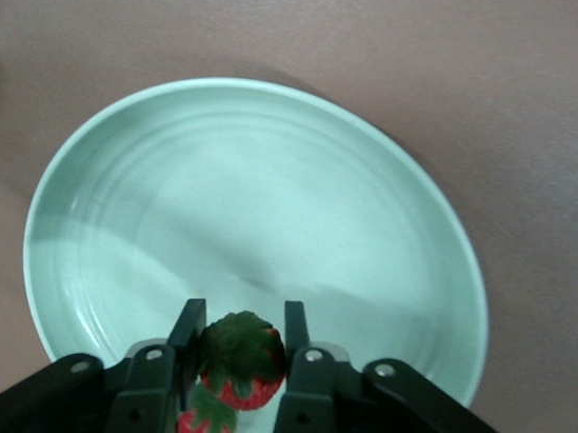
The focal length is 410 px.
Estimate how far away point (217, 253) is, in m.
0.186
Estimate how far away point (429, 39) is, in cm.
14.8
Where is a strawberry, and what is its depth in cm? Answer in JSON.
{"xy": [241, 346], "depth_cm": 13.4}
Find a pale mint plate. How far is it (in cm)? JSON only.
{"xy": [243, 195], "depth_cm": 17.5}
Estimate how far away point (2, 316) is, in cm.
23.6
